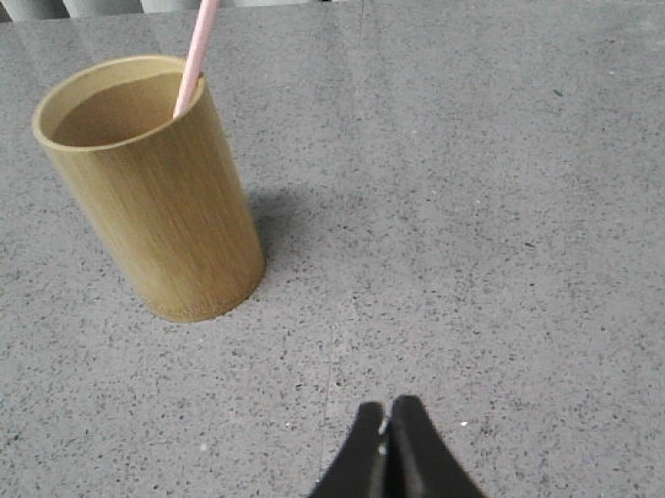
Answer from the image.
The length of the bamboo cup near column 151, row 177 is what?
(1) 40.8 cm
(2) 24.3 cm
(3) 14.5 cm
3

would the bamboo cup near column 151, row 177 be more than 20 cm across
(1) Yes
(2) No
2

